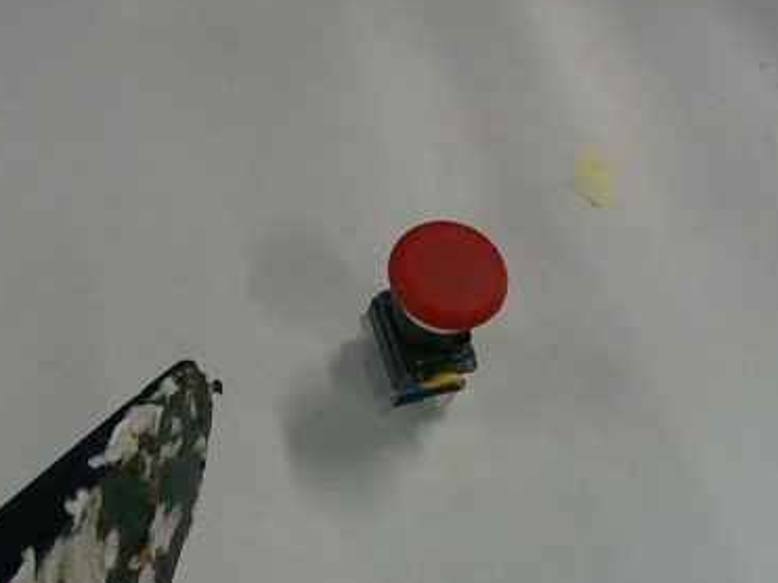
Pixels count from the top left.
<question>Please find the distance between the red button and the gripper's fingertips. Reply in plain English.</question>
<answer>roughly 16.5 cm</answer>
